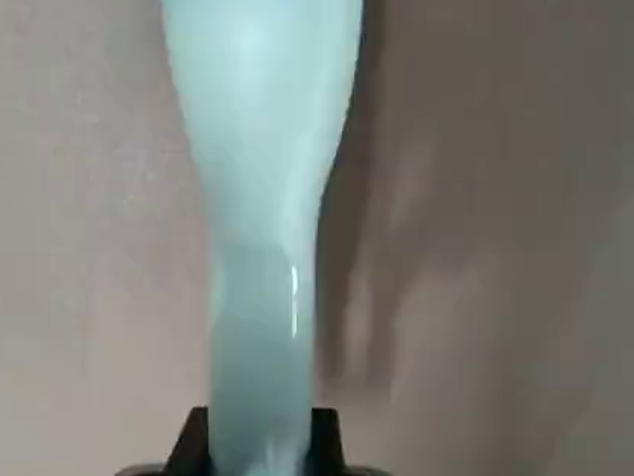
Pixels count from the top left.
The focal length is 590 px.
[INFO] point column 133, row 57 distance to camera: 15.9 cm.
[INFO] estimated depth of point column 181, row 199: 17.7 cm.
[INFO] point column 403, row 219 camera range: 17.6 cm.
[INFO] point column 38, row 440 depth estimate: 22.6 cm.
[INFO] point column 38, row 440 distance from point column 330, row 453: 15.7 cm.
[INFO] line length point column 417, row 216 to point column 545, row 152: 3.9 cm.
